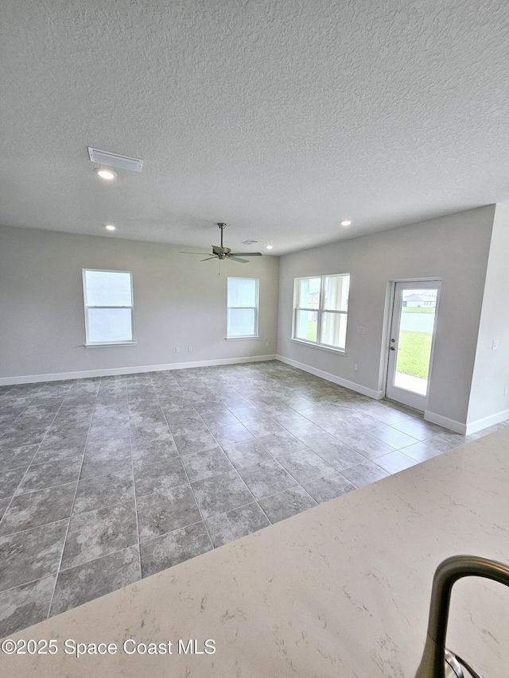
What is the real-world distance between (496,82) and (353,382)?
429cm

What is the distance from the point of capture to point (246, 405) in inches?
169

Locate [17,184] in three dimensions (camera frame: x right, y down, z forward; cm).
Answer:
(-243, -158, 288)

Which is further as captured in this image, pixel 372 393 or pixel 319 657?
pixel 372 393

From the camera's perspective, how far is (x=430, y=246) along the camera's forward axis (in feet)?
12.3

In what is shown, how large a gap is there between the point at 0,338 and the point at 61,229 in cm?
214

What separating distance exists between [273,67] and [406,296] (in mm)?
3666

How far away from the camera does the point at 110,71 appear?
145cm

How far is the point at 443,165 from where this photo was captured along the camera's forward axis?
2295 millimetres

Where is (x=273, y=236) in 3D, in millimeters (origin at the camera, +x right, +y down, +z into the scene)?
(329, -1806, 4945)

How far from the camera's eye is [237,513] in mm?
2160

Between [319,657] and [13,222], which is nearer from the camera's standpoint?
[319,657]

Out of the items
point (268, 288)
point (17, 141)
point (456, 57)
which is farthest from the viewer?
point (268, 288)

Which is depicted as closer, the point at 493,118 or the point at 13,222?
the point at 493,118

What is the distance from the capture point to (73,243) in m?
5.10

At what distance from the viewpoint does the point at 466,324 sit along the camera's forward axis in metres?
3.38

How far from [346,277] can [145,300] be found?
13.2ft

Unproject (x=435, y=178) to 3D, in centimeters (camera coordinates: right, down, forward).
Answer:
(163, -145, 253)

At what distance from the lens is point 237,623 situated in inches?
22.9

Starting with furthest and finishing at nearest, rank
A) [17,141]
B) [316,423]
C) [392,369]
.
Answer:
[392,369], [316,423], [17,141]

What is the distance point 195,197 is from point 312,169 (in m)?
1.37

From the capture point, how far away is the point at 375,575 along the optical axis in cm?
70

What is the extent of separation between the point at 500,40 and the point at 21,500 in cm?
407
